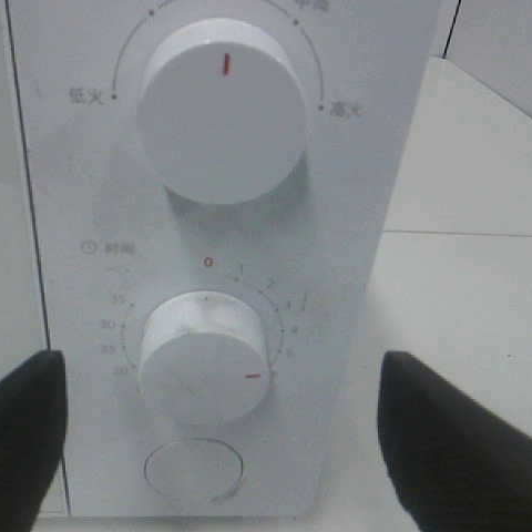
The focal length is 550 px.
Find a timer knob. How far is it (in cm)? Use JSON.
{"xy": [204, 359], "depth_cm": 15.0}
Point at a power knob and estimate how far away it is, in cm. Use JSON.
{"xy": [223, 111], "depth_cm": 11.4}
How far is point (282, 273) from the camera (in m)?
0.157
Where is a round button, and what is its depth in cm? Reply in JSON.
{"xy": [194, 469], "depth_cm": 20.0}
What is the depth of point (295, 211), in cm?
14.6
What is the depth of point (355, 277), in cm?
15.9
